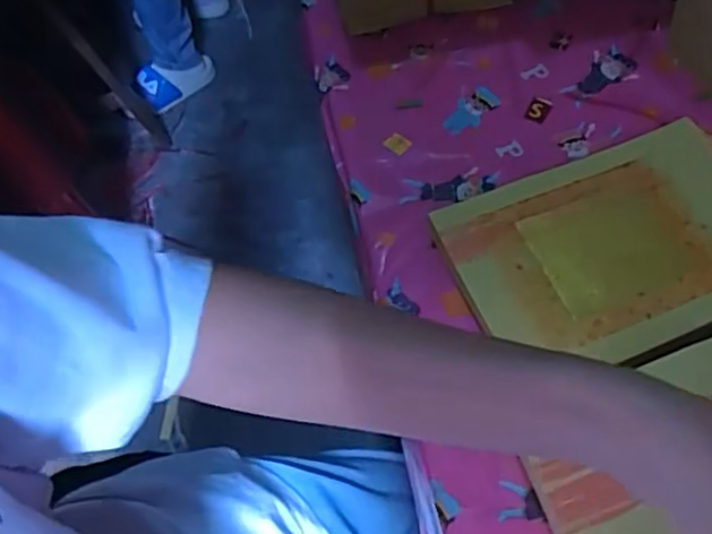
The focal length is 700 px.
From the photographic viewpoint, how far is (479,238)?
1.652 ft

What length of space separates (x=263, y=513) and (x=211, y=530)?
4.5 centimetres

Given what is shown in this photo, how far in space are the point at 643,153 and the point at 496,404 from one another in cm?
32.7

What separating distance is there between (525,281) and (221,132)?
1229 mm

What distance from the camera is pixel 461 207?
0.515 m

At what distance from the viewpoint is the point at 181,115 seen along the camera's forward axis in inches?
63.46

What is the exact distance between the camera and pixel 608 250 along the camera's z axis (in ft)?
1.575

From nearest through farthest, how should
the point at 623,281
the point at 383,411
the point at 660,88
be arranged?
1. the point at 383,411
2. the point at 623,281
3. the point at 660,88

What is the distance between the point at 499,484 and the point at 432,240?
0.182 metres

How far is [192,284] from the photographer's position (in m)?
0.326

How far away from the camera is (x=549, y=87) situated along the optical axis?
23.25 inches

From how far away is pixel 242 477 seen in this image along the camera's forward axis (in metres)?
0.593

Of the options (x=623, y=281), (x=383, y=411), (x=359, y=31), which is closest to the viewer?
(x=383, y=411)

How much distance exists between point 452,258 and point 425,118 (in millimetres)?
149

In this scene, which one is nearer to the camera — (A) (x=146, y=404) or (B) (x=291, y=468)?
(A) (x=146, y=404)

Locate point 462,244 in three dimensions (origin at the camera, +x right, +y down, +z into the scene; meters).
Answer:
(0.079, -0.017, 0.504)

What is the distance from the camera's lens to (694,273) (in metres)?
0.467

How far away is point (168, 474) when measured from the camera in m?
0.562

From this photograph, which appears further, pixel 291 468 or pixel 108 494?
pixel 291 468

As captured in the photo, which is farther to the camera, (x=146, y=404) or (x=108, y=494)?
(x=108, y=494)

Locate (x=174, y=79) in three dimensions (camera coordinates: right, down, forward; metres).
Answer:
(-0.398, -0.424, 1.610)

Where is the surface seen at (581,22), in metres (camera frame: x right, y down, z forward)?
(0.210, -0.227, 0.625)

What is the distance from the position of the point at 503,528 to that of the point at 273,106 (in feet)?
4.385
